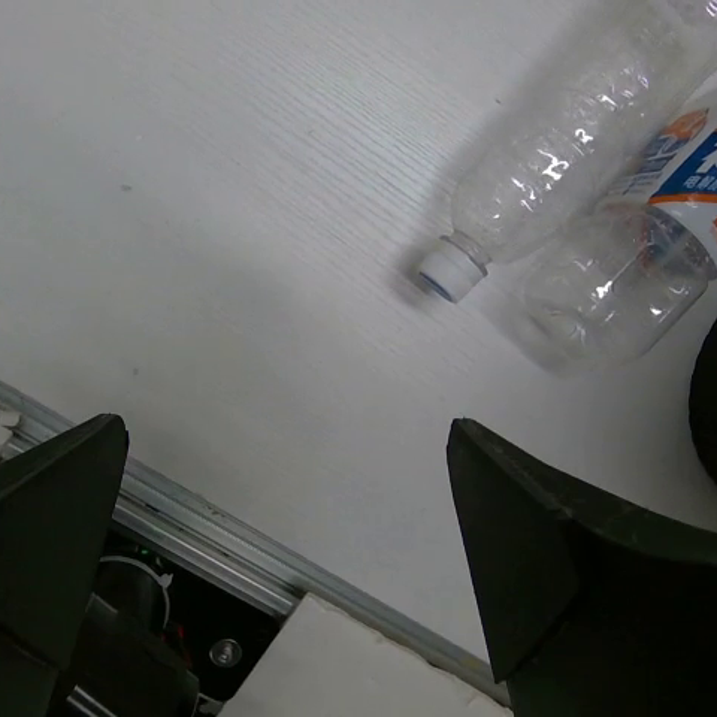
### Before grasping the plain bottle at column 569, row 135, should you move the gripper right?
yes

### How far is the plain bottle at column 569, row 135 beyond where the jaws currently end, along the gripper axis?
About 220mm.

